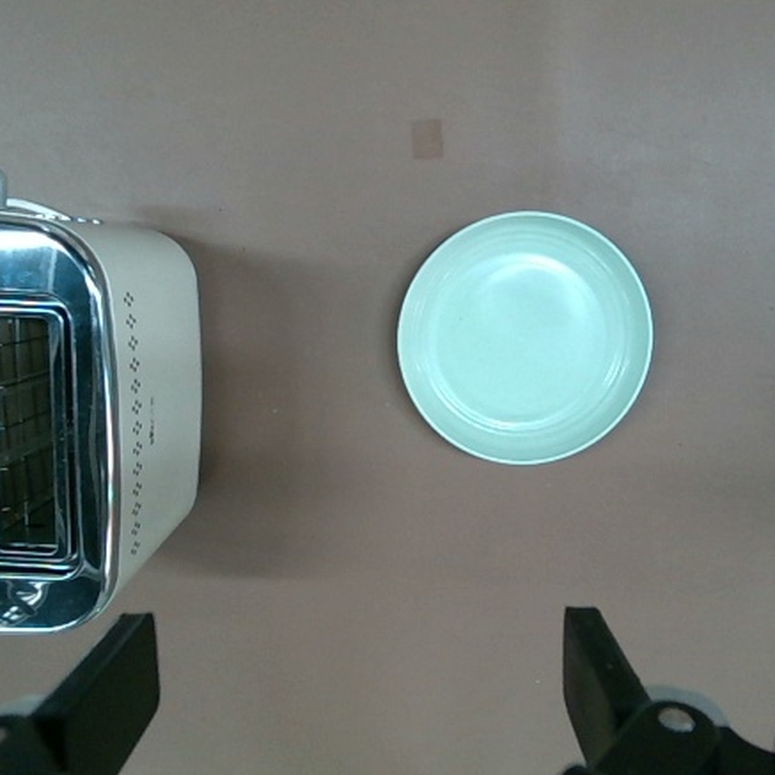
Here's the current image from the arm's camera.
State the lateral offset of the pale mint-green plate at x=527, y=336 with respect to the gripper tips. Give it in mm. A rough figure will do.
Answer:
right: 105
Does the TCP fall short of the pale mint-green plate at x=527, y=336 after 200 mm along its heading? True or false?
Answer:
true
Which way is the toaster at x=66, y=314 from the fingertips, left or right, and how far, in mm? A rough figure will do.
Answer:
left: 178
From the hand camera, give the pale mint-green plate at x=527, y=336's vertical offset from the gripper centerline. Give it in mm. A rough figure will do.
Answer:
up: 52
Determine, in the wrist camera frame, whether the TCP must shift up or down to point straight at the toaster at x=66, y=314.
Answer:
up
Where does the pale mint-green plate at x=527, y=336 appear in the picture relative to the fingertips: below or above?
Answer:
above
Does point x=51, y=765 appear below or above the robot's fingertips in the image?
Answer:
below
